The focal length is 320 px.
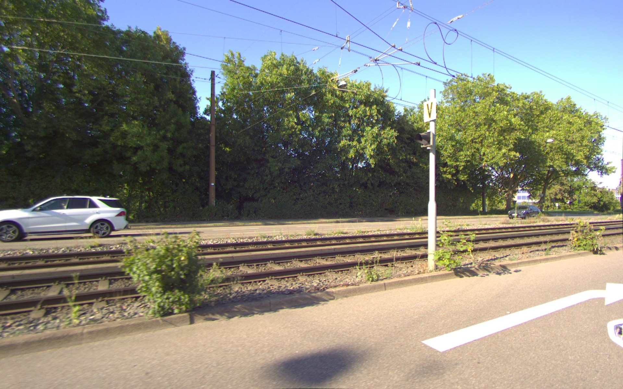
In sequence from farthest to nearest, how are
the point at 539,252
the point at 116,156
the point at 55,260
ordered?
the point at 116,156, the point at 539,252, the point at 55,260

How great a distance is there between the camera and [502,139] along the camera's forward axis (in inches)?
1518

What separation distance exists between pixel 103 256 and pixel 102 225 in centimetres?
631

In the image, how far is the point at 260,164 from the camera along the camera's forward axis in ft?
100

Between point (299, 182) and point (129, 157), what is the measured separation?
46.6 feet

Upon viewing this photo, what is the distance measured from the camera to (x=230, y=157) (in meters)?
28.0

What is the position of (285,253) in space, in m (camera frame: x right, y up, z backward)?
(-0.71, -1.35, -7.99)

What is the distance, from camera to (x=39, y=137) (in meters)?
19.1

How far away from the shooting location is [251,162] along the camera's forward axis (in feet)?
100.0

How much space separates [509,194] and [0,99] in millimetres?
71192

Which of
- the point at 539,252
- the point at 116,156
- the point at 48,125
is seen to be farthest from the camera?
the point at 116,156

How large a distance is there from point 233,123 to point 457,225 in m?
21.1

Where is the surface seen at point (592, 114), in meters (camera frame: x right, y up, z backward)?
(46.36, 13.22, -53.24)

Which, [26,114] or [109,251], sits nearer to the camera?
[109,251]

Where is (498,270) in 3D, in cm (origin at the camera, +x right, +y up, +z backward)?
(382, -146, -661)

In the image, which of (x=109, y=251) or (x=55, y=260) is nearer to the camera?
(x=55, y=260)

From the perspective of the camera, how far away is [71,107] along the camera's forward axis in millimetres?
22613

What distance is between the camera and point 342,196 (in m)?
32.5

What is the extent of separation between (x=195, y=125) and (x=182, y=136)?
7.87ft

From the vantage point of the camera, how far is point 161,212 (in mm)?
23868

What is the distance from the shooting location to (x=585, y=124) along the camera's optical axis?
49997mm

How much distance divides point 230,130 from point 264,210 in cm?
980
